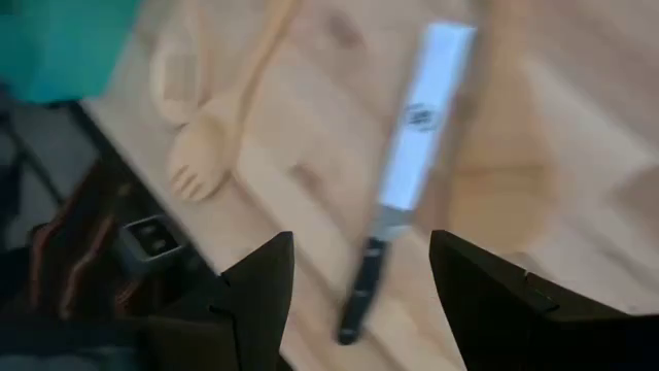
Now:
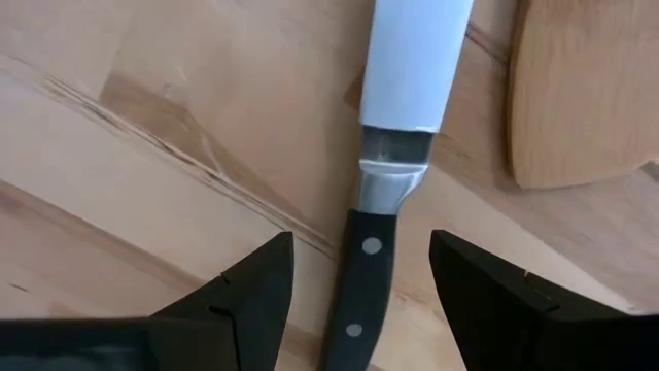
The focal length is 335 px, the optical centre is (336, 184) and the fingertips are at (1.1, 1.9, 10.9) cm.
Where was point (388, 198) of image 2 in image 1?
[384, 234]
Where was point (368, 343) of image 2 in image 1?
[366, 301]
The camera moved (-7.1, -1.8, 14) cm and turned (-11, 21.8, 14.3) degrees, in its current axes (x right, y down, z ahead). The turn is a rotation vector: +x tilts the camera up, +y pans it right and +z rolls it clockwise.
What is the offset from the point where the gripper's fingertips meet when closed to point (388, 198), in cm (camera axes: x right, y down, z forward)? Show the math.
Same point in image 1: (384, 234)
Lens distortion: small
Without the rotation = (384, 234) rotated by (11, -21.8, -14.3) degrees = (259, 172)
Shift in x = 259 - 388 = -129 px
Pixels from centre = 259 - 336 = -77 px
Depth = (focal length * move right - pixels from centre * move ahead) / shift = (335 * (-7.1) - (-77) * 14) / (-129) = (-2378.5 - (-1078)) / (-129) = -1300.5 / (-129) = 10.1 cm
Right of the camera = (x - centre x) * depth / focal length = (388 - 336) * 10.1 / 335 = 1.6 cm
Down from the camera = (y - centre y) * depth / focal length = (198 - 184) * 10.1 / 335 = 0.4 cm
Offset = (right, down, depth) - fingertips = (1.6, 0.4, 10.1) - (1.1, 1.9, 10.9) = (0.5, -1.5, -0.8) cm
Would the fingertips close on that exact spot? maybe
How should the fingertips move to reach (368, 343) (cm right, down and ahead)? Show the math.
Same point in image 1: (366, 301)
Lens distortion: small
Without the rotation = (366, 301) rotated by (11, -21.8, -14.3) degrees = (258, 240)
Shift in x = 258 - 368 = -110 px
Pixels from centre = 258 - 336 = -78 px
Depth = (focal length * move right - pixels from centre * move ahead) / shift = (335 * (-7.1) - (-78) * 14) / (-110) = (-2378.5 - (-1092)) / (-110) = -1286.5 / (-110) = 11.7 cm
Right of the camera = (x - centre x) * depth / focal length = (368 - 336) * 11.7 / 335 = 1.1 cm
Down from the camera = (y - centre y) * depth / focal length = (343 - 184) * 11.7 / 335 = 5.6 cm
Offset = (right, down, depth) - fingertips = (1.1, 5.6, 11.7) - (1.1, 1.9, 10.9) = (0.0, 3.7, 0.8) cm
Would the fingertips close on that exact spot? no
